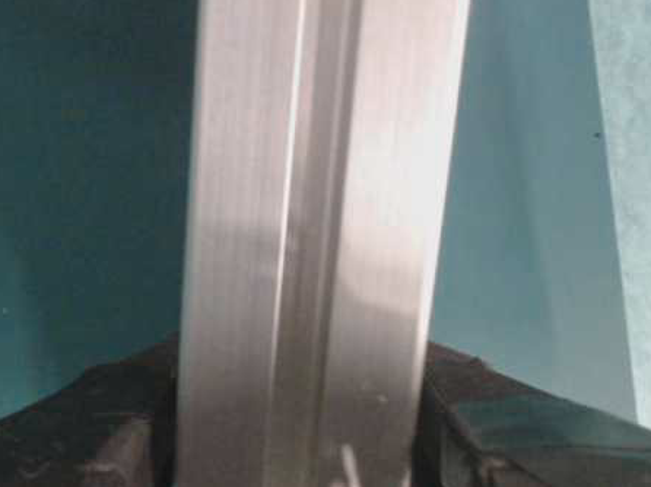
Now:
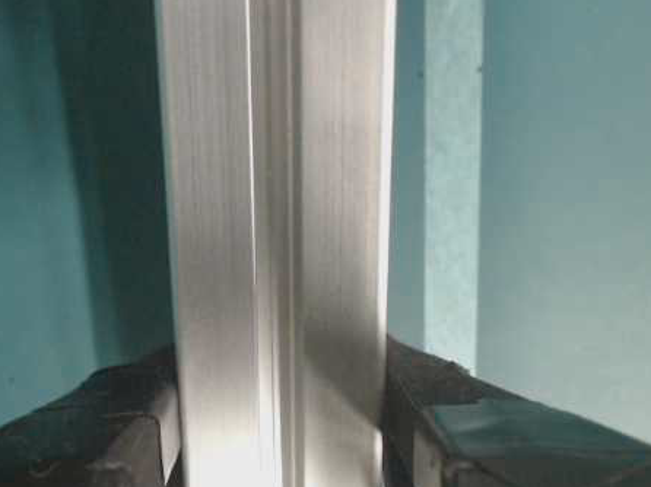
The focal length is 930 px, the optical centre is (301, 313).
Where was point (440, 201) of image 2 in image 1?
[643, 285]
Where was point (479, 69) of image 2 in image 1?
out of view
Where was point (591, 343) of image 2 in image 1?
out of view
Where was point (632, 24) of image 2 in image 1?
out of view
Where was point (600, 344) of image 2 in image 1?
out of view
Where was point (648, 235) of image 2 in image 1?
out of view
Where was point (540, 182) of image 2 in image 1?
out of view
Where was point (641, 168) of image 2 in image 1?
out of view
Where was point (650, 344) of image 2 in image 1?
out of view
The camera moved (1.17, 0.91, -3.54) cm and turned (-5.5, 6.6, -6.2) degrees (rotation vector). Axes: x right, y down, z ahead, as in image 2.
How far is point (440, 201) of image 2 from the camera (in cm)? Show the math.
Match in image 1: (643, 285)
Lens distortion: small
Corrected for the turn = (643, 285) rotated by (5.5, -6.6, 6.2) degrees = (533, 228)
Disparity in x = 533 - 440 = 93 px
Pixels from centre = 533 - 301 = 232 px
Depth = (focal length * move right - pixels from centre * move ahead) / disparity = (930 * 1.17 - 232 * (-3.54)) / 93 = (1088.1 - (-821.28)) / 93 = 1909.38 / 93 = 20.5 cm
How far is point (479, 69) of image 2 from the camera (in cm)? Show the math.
Match in image 1: out of view, so can't triangulate
Depth by eye: about 19.4 cm
